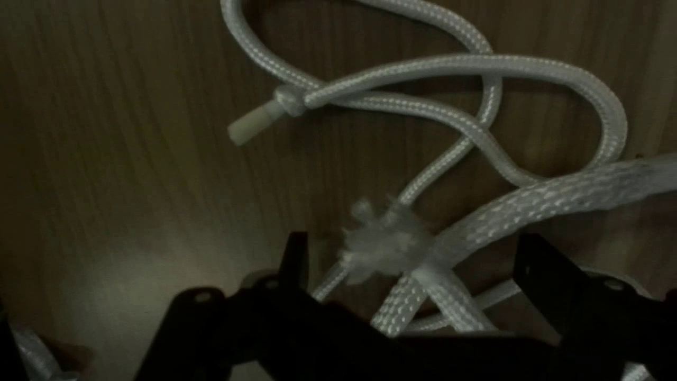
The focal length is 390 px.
Is a frayed tuft visible? Write 1 for yes and 0 for no. 1
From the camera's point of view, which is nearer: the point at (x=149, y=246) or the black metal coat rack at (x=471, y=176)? I don't see the black metal coat rack anywhere in the frame.
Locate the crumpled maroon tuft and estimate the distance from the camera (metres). I don't see a crumpled maroon tuft.
